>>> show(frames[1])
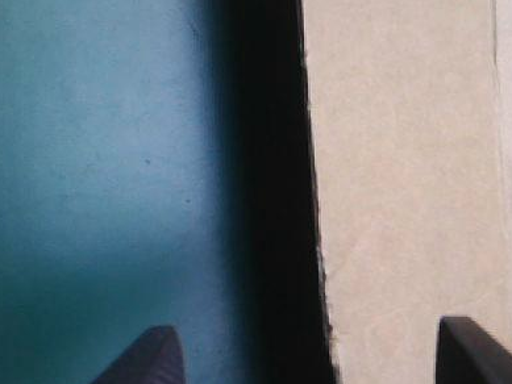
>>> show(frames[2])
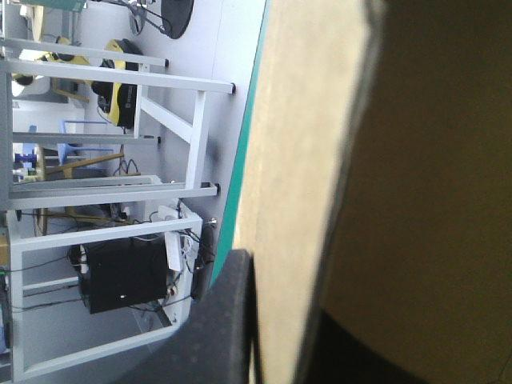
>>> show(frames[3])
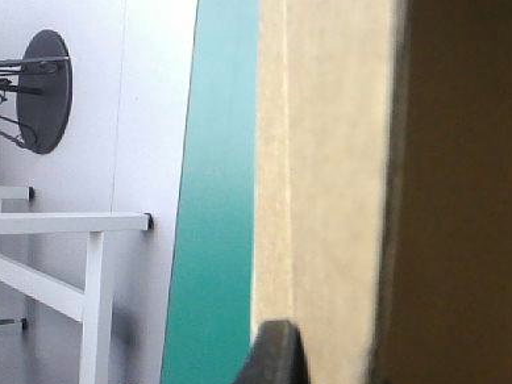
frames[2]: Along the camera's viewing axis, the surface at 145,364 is 0.065 m out.
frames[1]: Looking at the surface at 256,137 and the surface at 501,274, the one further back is the surface at 501,274.
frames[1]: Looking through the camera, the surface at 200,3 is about 0.187 m away.
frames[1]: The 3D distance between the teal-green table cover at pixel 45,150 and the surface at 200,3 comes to 0.059 m.
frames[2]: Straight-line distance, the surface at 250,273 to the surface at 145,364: 0.039 m.
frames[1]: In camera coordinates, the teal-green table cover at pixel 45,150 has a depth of 0.171 m.
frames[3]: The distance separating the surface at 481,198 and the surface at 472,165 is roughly 0.010 m.
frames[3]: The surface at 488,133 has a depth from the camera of 0.193 m.
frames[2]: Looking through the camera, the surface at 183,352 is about 0.068 m away.
